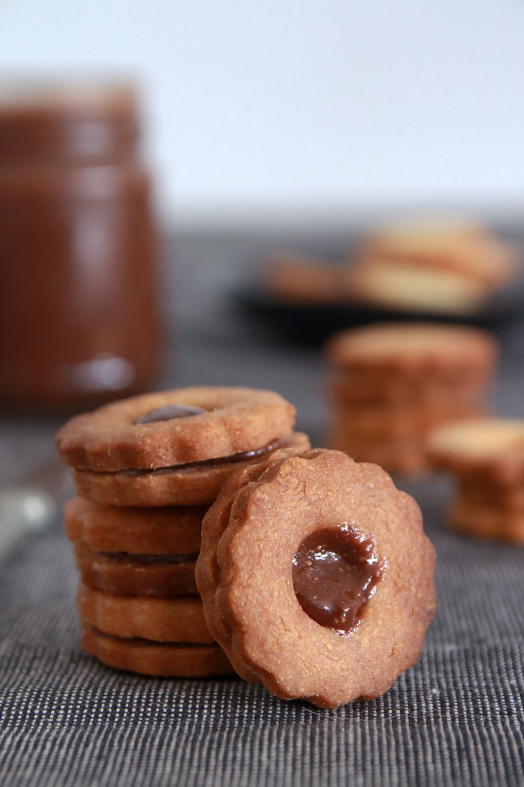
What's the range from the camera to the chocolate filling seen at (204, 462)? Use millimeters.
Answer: 320 mm
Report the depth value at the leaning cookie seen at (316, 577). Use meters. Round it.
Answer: 0.31 m
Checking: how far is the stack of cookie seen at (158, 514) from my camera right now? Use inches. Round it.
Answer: 13 in
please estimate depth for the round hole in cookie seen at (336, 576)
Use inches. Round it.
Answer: 12 in
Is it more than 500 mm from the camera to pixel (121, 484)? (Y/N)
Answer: N
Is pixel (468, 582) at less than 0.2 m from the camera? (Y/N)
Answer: N
